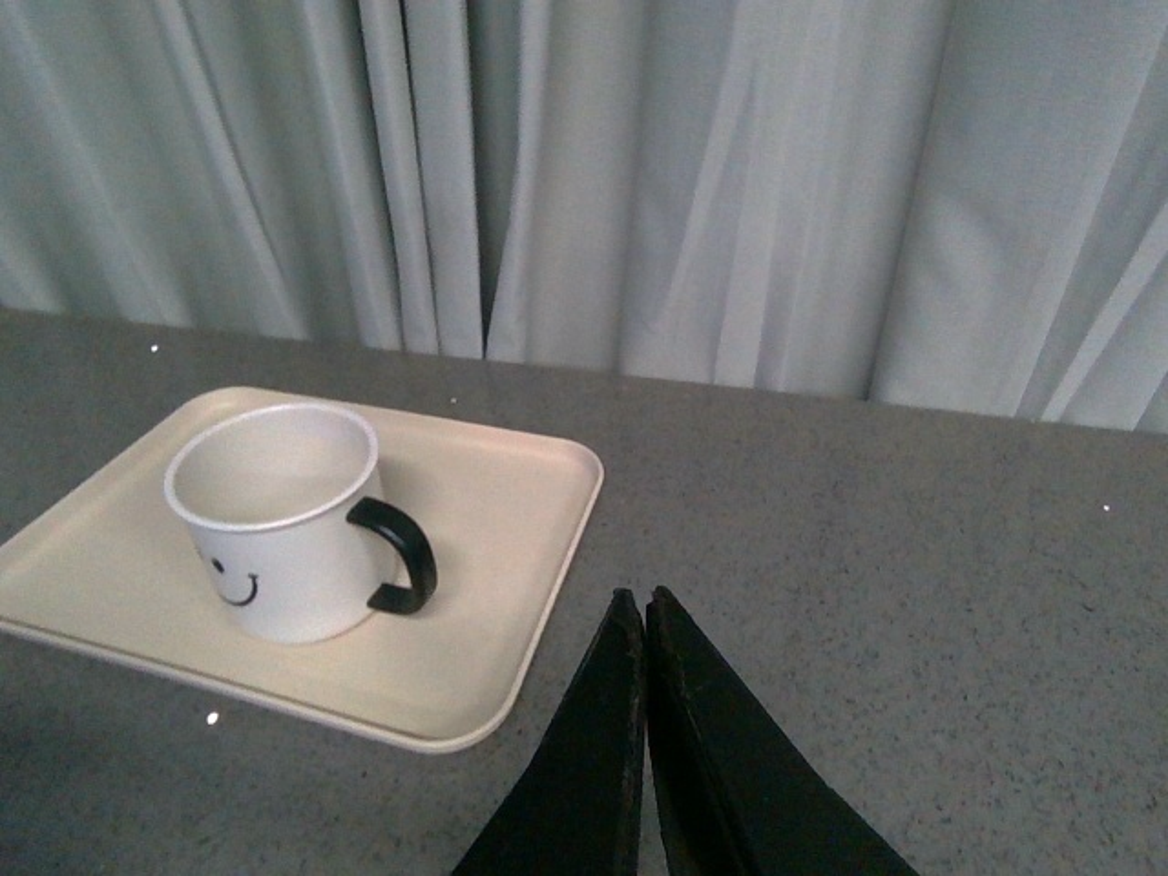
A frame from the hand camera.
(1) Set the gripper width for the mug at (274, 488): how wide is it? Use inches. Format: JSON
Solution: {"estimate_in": 3}
